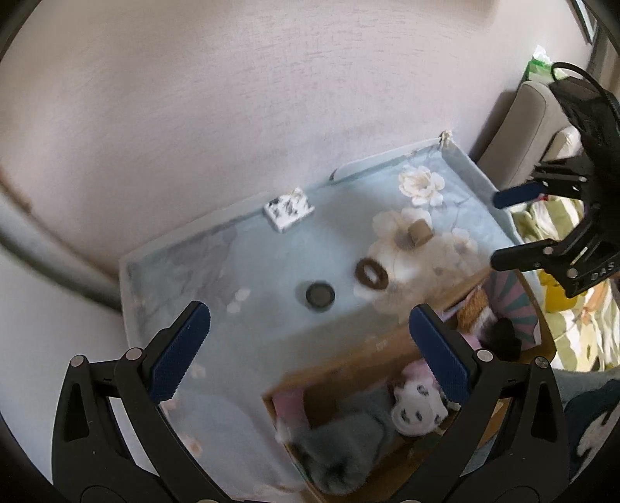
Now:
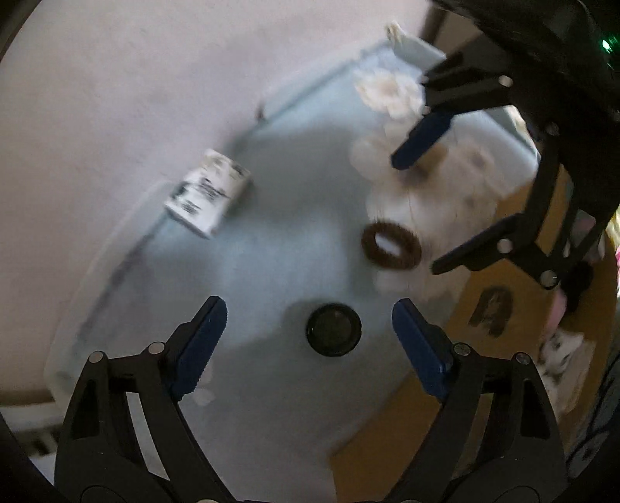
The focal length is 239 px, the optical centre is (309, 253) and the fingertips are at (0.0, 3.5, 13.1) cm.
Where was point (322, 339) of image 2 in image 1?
[313, 298]
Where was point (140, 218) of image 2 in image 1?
[244, 205]
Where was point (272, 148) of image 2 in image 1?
[331, 199]
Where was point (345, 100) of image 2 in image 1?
[387, 182]
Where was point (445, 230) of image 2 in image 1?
[411, 281]
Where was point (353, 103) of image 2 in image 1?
[391, 186]
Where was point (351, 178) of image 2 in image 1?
[367, 231]
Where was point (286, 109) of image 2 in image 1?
[348, 178]
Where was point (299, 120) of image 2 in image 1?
[353, 188]
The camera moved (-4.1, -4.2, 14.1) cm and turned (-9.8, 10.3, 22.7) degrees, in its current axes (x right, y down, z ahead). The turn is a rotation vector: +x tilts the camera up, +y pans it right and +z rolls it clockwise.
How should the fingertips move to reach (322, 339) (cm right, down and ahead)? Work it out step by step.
In image 1: (313, 298)
Lens distortion: small
Corrected for the turn = (313, 298) rotated by (9.8, -10.3, -22.7) degrees = (280, 261)
Parallax in y = 261 - 339 = -78 px
Pixels from centre = 261 - 253 = 8 px
Depth = (focal length * move down - pixels from centre * move ahead) / parallax = (239 * (-4.2) - 8 * 14.1) / (-78) = (-1003.8 - 112.8) / (-78) = -1116.6 / (-78) = 14.3 cm
Right of the camera: about 0.8 cm
Down from the camera: about 5.3 cm
Offset = (right, down, depth) - fingertips = (0.8, 5.3, 14.3) - (0.0, 3.5, 13.1) = (0.8, 1.8, 1.2) cm
Between the fingers? no
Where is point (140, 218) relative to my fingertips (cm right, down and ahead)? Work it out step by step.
In image 1: (244, 205)
Lens distortion: too large to triangulate
Estimated depth: about 16.2 cm
Right of the camera: about -14.2 cm
Down from the camera: about -3.0 cm
Offset = (right, down, depth) - fingertips = (-14.2, -3.0, 16.2) - (0.0, 3.5, 13.1) = (-14.2, -6.5, 3.1) cm
Between the fingers? no
